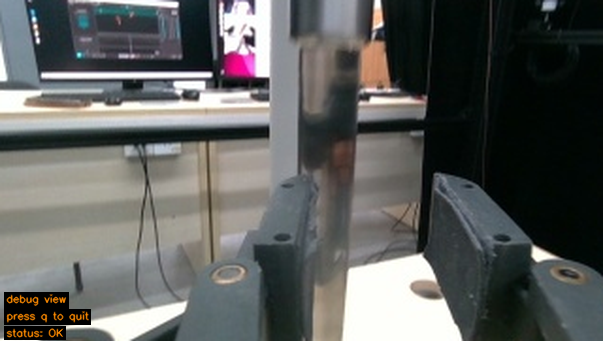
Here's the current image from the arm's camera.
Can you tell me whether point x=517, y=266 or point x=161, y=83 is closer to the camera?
point x=517, y=266

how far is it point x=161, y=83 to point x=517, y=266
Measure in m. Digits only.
1.7

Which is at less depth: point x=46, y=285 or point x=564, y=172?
point x=564, y=172

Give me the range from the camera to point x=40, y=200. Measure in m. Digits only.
1.2

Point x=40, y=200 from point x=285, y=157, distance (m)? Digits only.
1.3

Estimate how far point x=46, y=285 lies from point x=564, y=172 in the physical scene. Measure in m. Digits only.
1.9

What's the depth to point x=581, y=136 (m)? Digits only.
1.2

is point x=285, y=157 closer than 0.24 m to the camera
Yes

